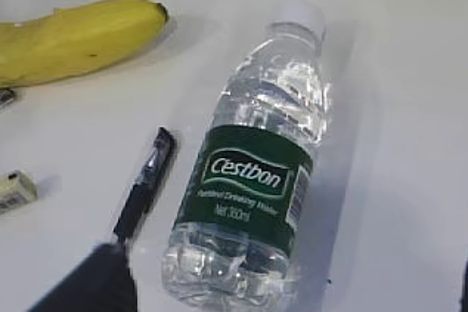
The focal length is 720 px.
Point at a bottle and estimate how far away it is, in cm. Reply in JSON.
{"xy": [225, 263], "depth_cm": 33.3}
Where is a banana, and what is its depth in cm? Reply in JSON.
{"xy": [80, 40], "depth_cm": 43.9}
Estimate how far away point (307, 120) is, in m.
0.383
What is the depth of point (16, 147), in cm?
44.9
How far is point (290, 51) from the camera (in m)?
0.401
